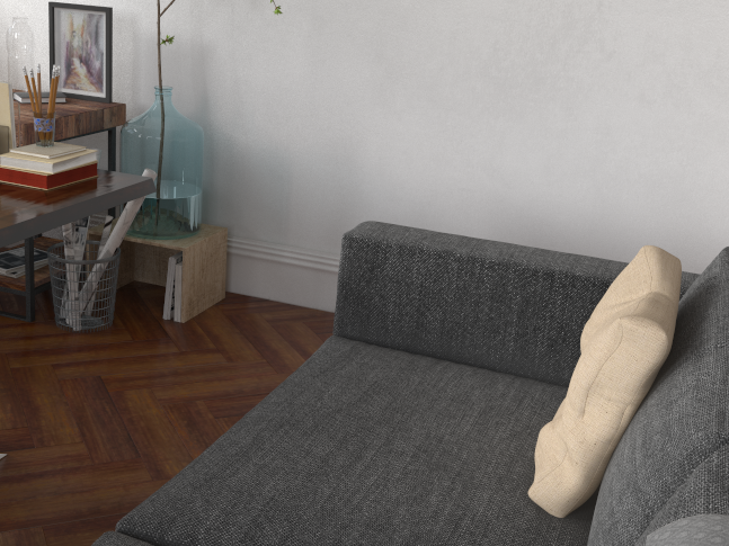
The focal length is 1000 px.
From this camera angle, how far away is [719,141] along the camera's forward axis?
3.38 meters

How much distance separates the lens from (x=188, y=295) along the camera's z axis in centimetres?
375

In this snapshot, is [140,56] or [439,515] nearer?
[439,515]

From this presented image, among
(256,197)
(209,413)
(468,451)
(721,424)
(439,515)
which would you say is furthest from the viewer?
(256,197)

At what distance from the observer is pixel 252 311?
12.9ft

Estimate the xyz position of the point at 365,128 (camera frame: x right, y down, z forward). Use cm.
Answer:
(0, -55, 378)

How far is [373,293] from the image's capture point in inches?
108

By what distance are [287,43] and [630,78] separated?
1.27 meters

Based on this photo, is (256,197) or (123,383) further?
(256,197)

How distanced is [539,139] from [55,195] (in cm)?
181

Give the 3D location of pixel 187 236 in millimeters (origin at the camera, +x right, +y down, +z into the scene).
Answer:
(-677, -138, 3793)

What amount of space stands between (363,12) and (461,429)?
1962mm

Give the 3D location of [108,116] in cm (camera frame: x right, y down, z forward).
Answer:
(-99, -61, 384)

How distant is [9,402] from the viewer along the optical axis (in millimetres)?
3004

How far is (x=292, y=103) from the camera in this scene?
3858 mm

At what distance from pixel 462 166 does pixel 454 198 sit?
0.13 meters

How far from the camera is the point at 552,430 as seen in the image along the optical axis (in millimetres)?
1980

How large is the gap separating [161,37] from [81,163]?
151 centimetres

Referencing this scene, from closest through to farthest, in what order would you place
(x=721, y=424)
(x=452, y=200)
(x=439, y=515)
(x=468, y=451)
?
(x=721, y=424) < (x=439, y=515) < (x=468, y=451) < (x=452, y=200)

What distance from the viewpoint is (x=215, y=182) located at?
4063 mm

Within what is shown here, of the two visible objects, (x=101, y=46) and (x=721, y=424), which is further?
(x=101, y=46)

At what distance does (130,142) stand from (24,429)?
1.24 metres

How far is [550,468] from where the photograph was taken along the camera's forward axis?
192 centimetres
